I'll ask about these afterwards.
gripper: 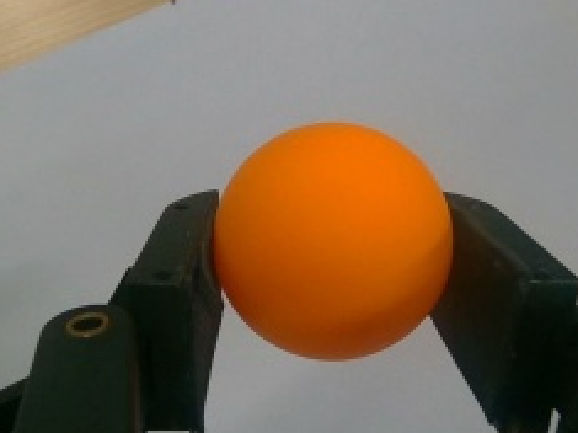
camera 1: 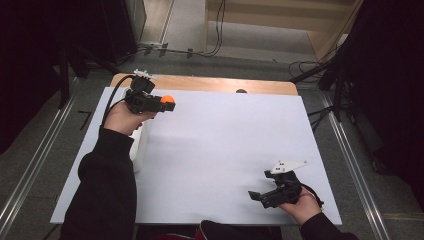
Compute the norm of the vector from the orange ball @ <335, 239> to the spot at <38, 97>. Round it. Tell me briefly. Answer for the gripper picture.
Somewhere around 0.26 meters.
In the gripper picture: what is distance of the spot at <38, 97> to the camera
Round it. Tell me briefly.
0.29 meters or so.
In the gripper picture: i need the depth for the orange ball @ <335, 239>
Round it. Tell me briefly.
Looks like 0.08 meters.
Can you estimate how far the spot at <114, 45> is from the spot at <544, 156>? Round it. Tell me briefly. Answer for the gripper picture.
I get 0.27 meters.
